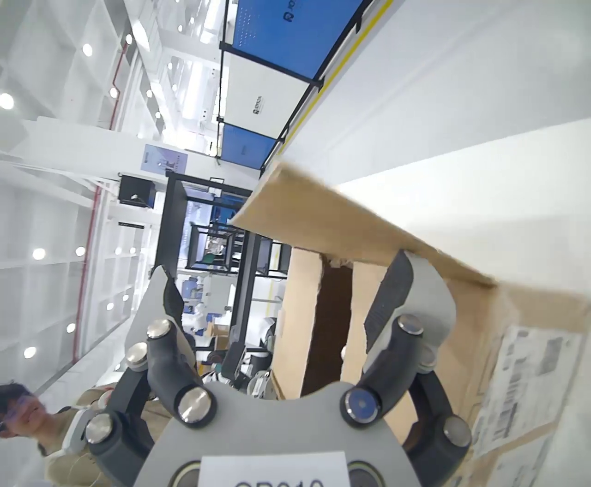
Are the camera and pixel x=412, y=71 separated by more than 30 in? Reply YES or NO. YES
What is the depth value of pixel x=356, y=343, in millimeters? Roughly 205 mm.
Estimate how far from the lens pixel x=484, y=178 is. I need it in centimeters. 25.3 cm.
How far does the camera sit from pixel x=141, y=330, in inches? 3.3 in from the camera.
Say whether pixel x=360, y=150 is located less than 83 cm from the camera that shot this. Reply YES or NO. NO
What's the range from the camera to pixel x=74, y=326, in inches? Approximately 165.4 in.
